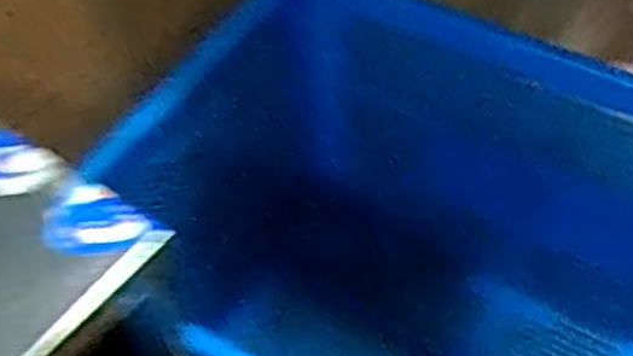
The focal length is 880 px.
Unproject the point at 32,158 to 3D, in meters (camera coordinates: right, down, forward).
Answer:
(-0.206, -0.014, 0.652)

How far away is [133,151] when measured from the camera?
1051 mm

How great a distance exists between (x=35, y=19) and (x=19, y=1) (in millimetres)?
34

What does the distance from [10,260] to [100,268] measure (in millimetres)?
64

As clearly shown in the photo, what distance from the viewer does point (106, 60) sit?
0.978 m

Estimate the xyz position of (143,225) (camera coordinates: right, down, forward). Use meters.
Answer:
(-0.119, 0.033, 0.614)

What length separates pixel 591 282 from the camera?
4.253 ft

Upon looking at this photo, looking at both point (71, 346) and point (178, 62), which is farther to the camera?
point (178, 62)

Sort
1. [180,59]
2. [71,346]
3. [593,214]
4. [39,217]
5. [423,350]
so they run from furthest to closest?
1. [423,350]
2. [593,214]
3. [180,59]
4. [39,217]
5. [71,346]

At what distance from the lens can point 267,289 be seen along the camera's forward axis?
1.335 m

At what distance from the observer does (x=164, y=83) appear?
1071 millimetres

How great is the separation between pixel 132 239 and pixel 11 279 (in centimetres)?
8.2

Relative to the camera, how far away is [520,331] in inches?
52.58

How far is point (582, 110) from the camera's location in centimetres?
112.5

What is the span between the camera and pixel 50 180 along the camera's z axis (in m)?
0.647

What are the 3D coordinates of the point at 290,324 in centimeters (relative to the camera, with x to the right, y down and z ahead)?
(-4.0, 22.6, 136.2)

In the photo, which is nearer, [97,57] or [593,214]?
[97,57]

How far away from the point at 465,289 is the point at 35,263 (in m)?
0.872

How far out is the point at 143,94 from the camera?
3.419ft

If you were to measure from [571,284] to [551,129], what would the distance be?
0.273 meters

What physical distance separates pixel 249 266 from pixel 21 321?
2.448 feet

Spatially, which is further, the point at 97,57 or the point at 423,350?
the point at 423,350

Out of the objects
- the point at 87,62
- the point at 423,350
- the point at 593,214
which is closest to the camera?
the point at 87,62
